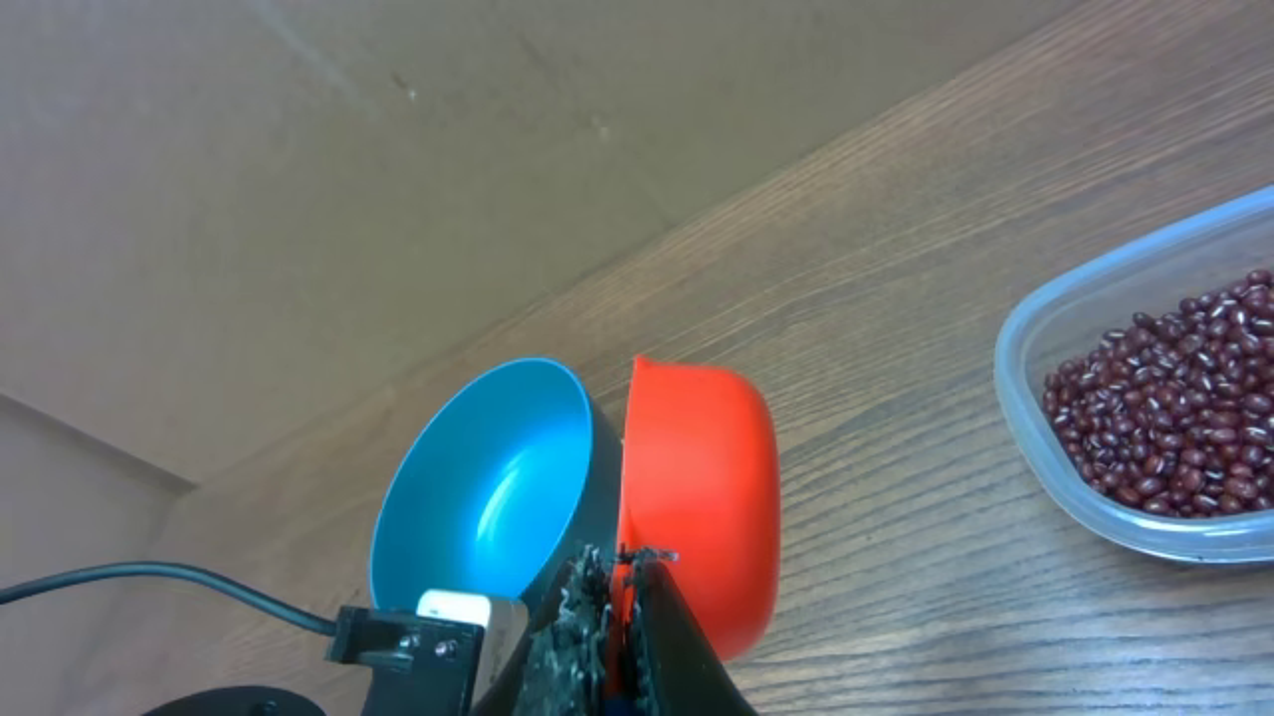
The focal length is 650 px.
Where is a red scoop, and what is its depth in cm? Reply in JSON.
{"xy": [703, 496], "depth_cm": 10.5}
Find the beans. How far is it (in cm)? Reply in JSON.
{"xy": [1177, 408], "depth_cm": 23.2}
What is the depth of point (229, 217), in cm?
56.2
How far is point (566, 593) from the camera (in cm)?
8.0
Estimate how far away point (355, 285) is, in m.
0.62
